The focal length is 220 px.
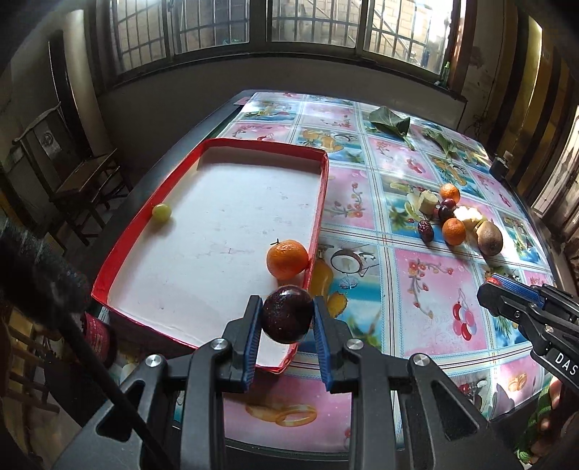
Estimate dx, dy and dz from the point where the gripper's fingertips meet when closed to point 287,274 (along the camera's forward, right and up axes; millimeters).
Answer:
(56, 1, 10)

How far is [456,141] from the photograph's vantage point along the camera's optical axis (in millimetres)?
470

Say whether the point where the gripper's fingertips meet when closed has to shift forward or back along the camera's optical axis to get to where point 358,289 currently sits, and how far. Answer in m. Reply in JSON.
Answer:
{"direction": "forward", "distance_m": 0.076}

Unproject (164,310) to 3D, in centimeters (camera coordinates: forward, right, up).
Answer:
(18.1, -11.5, -6.2)

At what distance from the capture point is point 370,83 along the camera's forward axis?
0.991 meters

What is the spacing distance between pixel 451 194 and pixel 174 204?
406mm

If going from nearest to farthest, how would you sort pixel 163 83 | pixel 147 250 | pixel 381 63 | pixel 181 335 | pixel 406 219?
1. pixel 181 335
2. pixel 147 250
3. pixel 406 219
4. pixel 381 63
5. pixel 163 83

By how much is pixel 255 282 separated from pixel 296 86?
1.310 metres

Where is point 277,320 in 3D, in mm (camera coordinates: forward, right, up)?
(105, -5, -37)

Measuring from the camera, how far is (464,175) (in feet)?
1.217

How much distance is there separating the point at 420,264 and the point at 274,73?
4.343ft

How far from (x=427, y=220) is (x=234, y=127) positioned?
410 mm

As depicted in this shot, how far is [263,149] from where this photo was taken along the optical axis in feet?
1.065

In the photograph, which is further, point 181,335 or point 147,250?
point 147,250

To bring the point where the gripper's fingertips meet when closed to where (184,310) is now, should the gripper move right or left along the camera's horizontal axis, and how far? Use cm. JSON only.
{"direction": "left", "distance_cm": 9.4}

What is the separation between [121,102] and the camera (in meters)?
1.082

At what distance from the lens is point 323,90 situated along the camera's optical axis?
1.081m

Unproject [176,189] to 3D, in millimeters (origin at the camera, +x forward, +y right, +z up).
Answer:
(279, -155, 77)

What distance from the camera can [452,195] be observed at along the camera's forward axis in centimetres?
27.2

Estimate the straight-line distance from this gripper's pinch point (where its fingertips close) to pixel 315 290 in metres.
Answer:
0.080

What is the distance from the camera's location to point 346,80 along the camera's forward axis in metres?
1.008

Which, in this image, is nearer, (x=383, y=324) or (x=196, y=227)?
(x=383, y=324)

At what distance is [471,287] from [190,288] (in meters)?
0.322

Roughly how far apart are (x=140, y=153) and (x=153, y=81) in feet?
2.084

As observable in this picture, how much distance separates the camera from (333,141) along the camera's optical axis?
1.284 ft

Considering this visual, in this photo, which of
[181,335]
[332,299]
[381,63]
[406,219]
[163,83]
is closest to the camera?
[181,335]
